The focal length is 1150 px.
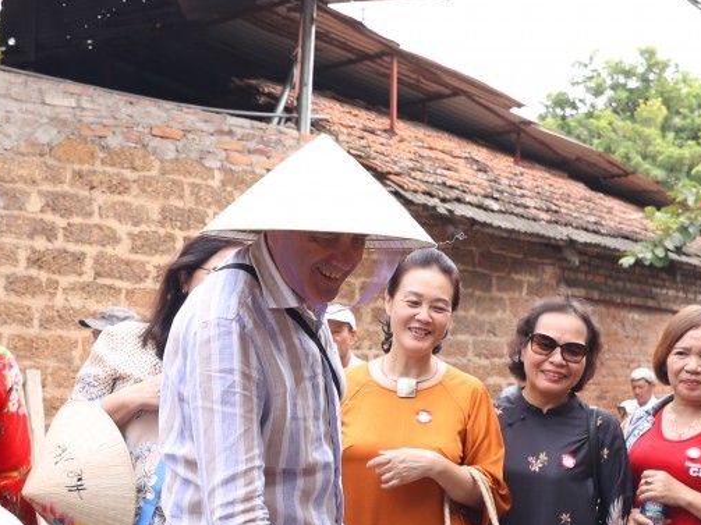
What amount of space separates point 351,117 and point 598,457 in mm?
6544

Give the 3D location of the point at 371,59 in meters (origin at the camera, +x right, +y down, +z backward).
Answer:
(0.17, -1.73, -10.02)

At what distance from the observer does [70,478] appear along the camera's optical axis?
353 cm

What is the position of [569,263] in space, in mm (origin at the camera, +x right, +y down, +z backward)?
(2102, 26, -11299)

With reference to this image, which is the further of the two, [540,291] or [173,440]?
[540,291]

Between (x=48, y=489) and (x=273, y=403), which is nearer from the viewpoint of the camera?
(x=273, y=403)

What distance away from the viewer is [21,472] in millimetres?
3423

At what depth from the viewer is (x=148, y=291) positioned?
7485 mm

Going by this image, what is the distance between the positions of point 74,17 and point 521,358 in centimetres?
568

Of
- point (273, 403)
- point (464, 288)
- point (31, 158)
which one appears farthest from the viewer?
point (464, 288)

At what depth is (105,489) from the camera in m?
3.59

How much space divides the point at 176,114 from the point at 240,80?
1.71 metres

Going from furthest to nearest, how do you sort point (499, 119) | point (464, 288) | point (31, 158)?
1. point (499, 119)
2. point (464, 288)
3. point (31, 158)

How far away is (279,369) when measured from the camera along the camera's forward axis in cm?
271

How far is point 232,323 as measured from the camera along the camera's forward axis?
2623 millimetres

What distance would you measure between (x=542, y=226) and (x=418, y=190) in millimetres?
1816

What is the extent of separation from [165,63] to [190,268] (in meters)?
5.55

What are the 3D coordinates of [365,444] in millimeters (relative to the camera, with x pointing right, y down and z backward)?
(48, 597, -3728)

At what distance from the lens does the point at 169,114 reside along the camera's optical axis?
7699 millimetres

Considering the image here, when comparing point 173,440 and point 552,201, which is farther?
point 552,201

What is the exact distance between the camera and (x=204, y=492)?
256cm

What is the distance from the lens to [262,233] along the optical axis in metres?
2.80

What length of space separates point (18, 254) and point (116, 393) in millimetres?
3126
